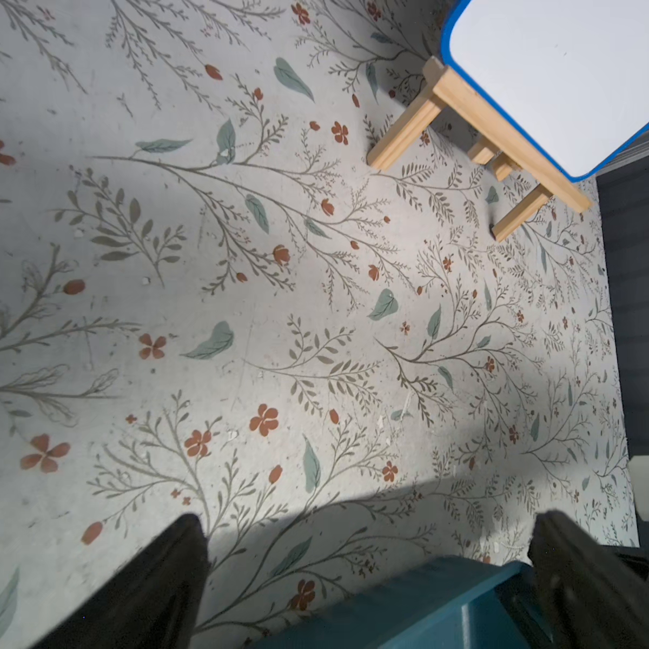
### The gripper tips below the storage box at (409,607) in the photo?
no

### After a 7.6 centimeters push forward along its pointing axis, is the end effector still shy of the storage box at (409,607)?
no

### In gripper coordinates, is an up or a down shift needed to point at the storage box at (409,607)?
down

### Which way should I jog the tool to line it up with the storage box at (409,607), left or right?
right

